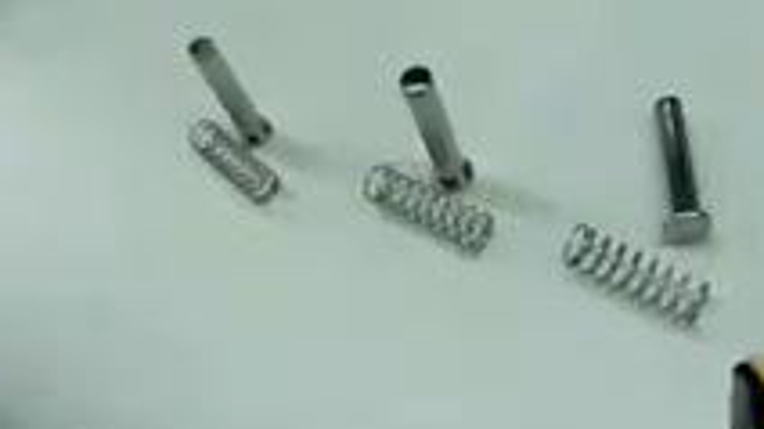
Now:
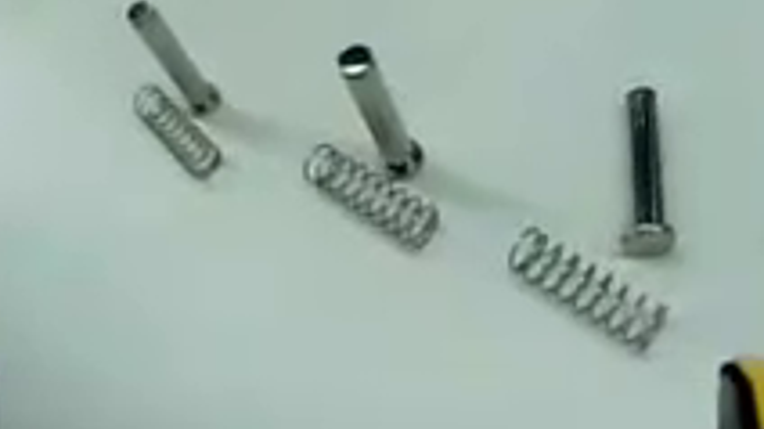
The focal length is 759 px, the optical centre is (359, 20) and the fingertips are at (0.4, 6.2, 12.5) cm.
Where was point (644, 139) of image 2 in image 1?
[674, 141]
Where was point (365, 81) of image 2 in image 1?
[425, 99]
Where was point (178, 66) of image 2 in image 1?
[234, 100]
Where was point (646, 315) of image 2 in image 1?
[692, 293]
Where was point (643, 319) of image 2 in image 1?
[689, 296]
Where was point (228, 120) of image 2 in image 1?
[281, 150]
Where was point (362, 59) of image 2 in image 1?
[421, 79]
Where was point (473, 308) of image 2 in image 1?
[528, 304]
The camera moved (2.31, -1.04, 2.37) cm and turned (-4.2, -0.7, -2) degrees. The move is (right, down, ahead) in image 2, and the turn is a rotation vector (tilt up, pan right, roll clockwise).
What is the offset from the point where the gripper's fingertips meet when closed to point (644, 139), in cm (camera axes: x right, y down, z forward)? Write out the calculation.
Match in image 1: (674, 141)
Lens distortion: too large to triangulate
Depth by eye ≈ 23.3 cm
Right of the camera ≈ 9.3 cm
Down from the camera ≈ 3.9 cm
From the fingertips = (right, down, depth) - fingertips = (9.3, 3.9, 23.3) - (0.4, 6.2, 12.5) = (8.9, -2.3, 10.8) cm
Would closing now pinch that exact spot? no
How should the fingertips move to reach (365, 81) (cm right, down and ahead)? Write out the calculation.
Match in image 1: (425, 99)
Lens distortion: small
Corrected for the turn = (425, 99) rotated by (4.2, 0.7, 2) degrees = (432, 46)
Parallax in x = 432 - 365 = 67 px
Pixels from centre = 432 - 359 = 73 px
Depth = (focal length × move right - pixels from centre × move ahead) / parallax = (759 × 2.31 - 73 × 2.37) / 67 = (1753.29 - 173.01) / 67 = 1580.28 / 67 = 23.6 cm
Right of the camera = (x - centre x) × depth / focal length = (365 - 359) × 23.6 / 759 = 0.2 cm
Down from the camera = (y - centre y) × depth / focal length = (81 - 20) × 23.6 / 759 = 1.9 cm
From the fingertips = (right, down, depth) - fingertips = (0.2, 1.9, 23.6) - (0.4, 6.2, 12.5) = (-0.2, -4.3, 11.1) cm
Would closing now pinch that exact spot? no
